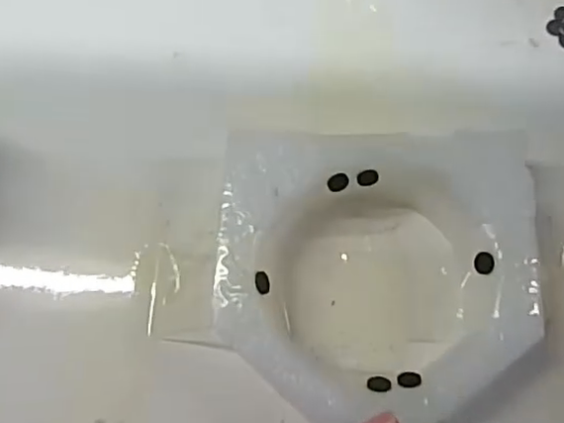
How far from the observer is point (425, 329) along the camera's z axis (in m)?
0.301

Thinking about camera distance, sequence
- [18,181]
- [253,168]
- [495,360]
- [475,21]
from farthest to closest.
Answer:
[475,21] > [18,181] > [253,168] > [495,360]

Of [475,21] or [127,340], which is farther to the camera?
[475,21]

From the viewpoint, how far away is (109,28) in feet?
1.183

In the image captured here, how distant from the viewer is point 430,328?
0.301 meters

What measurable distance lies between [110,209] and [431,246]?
16.7 centimetres

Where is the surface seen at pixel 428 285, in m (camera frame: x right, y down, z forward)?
(0.074, 0.037, 0.307)

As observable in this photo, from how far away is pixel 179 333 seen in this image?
0.991 feet

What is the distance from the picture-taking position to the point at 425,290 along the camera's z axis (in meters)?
0.307

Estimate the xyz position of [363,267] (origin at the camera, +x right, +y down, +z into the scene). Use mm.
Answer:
(42, 29, 314)

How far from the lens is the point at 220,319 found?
271 millimetres

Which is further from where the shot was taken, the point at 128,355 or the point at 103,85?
the point at 103,85

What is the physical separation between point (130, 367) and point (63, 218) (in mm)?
84

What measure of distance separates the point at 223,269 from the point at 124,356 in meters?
0.071

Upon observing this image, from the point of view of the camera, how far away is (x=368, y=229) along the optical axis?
0.319 metres

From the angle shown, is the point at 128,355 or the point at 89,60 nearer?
the point at 128,355

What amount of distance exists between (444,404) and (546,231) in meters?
0.115

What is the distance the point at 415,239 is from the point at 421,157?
44mm

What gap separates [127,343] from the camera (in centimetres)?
30.2

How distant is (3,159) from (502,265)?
0.850 feet

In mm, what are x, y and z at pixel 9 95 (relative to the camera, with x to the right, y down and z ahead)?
(-150, -64, 343)

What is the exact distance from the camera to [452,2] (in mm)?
366

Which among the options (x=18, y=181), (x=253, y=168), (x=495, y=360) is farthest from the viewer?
(x=18, y=181)
